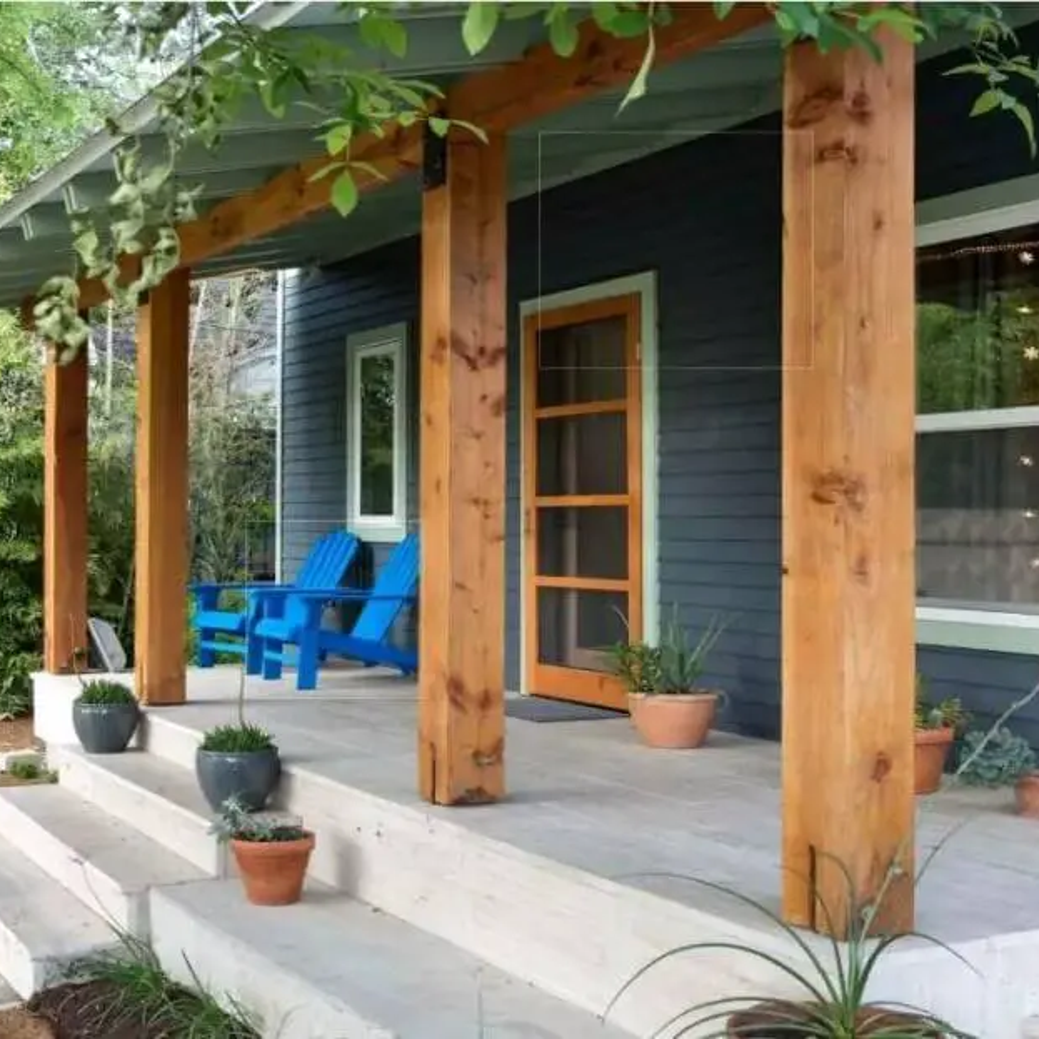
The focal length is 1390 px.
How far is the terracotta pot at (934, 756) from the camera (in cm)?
399.8
